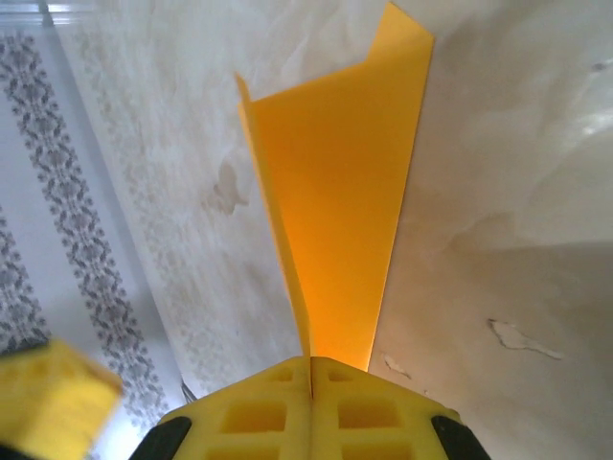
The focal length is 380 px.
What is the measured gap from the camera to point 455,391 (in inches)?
4.40

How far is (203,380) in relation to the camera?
1.636 feet

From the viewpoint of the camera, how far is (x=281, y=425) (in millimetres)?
70

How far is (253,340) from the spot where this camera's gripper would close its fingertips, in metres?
0.176

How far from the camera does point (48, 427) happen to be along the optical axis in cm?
13.9

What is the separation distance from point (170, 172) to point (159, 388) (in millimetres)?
567

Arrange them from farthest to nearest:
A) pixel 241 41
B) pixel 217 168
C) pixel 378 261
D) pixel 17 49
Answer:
pixel 17 49
pixel 217 168
pixel 241 41
pixel 378 261

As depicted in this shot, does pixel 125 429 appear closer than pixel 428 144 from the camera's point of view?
No

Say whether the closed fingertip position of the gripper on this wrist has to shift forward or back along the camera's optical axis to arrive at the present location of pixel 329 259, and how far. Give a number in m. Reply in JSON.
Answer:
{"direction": "forward", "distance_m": 0.044}

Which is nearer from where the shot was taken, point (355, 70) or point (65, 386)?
point (355, 70)

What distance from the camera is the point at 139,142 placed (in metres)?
0.365

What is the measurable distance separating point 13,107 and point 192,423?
0.788 meters

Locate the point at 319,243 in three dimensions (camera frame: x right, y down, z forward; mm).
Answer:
(5, 4, 137)

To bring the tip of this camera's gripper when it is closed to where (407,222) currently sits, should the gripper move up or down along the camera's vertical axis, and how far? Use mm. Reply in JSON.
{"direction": "up", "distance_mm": 38}

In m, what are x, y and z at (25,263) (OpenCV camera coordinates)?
(-0.475, 0.049, 0.629)

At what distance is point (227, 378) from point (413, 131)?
338 millimetres

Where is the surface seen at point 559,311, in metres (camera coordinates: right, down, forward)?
(0.053, 0.016, 0.078)

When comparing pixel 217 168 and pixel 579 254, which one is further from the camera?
pixel 217 168

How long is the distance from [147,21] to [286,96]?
0.546 feet

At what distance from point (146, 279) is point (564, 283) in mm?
739

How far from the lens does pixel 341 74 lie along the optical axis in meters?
0.108

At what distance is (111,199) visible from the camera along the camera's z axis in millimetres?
697

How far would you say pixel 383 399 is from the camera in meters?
0.070

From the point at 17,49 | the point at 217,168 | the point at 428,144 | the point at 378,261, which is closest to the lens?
the point at 428,144

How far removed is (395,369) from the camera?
133mm

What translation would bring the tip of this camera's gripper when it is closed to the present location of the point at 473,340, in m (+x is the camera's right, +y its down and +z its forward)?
(0.044, -0.007, 0.007)
